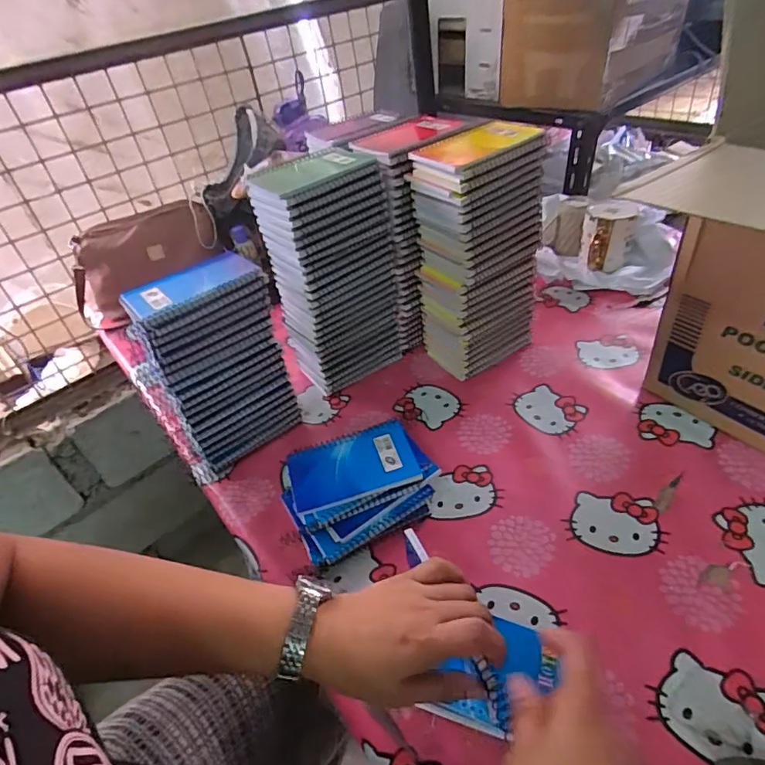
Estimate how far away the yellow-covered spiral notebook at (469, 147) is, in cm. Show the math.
Edge pixels: (428, 168), (540, 127)
Actual size ≈ 13.4 cm
Apparent size = √((540 − 428)² + (168 − 127)²) = 119 px
Focal length ≈ 500 px
Depth = focal length × actual size / apparent size = 500 × 13.4 / 119 = 56.3 cm
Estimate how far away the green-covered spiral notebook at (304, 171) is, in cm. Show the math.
Edge pixels: (249, 196), (371, 156)
Actual size ≈ 14.9 cm
Apparent size = √((371 − 249)² + (196 − 156)²) = 128 px
Depth = focal length × actual size / apparent size = 500 × 14.9 / 128 = 58.2 cm
